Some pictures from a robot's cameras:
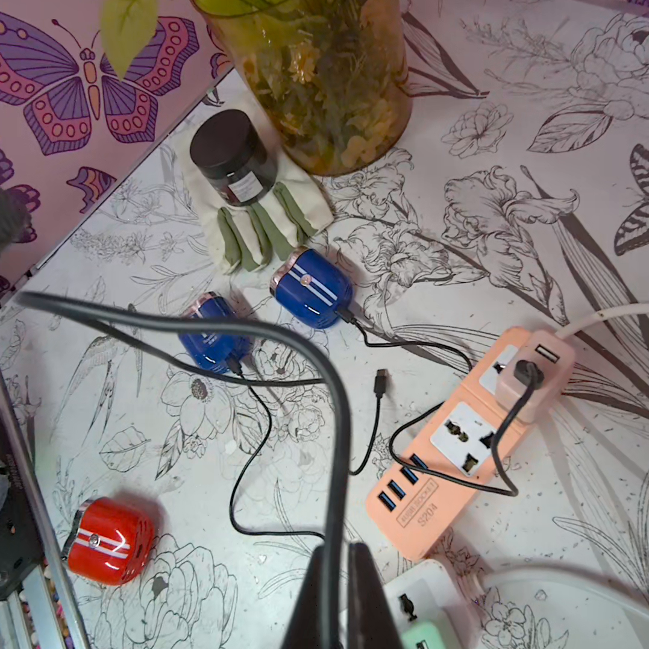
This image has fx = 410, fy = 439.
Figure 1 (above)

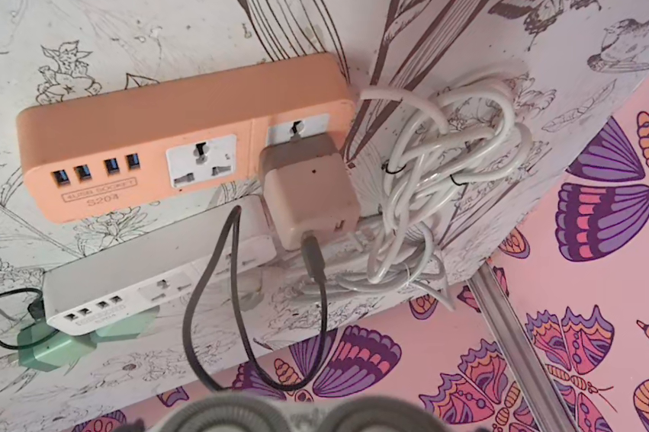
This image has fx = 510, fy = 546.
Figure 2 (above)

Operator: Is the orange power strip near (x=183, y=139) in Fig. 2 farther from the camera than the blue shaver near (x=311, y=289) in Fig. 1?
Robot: No
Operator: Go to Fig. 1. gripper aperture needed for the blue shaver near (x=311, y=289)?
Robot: Approx. 0.068m
